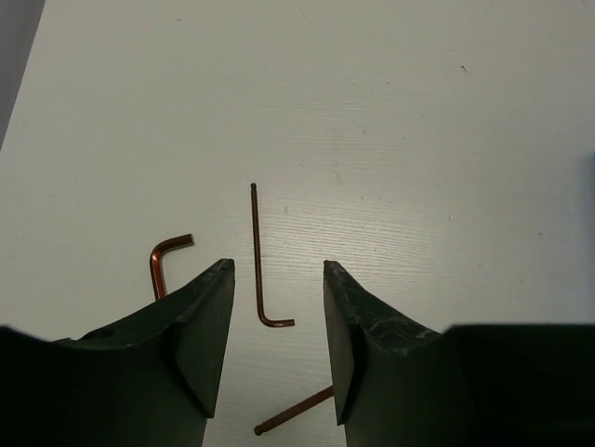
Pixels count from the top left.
What's the along-axis gap between the gripper tips and the thin hex key at <273, 323>?
[1] 3.8 cm
[2] 6.6 cm
Answer: [2]
Which way should the end effector shift to line up with the thin hex key at <273, 323>, left or right?
[1] right
[2] left
Answer: [2]
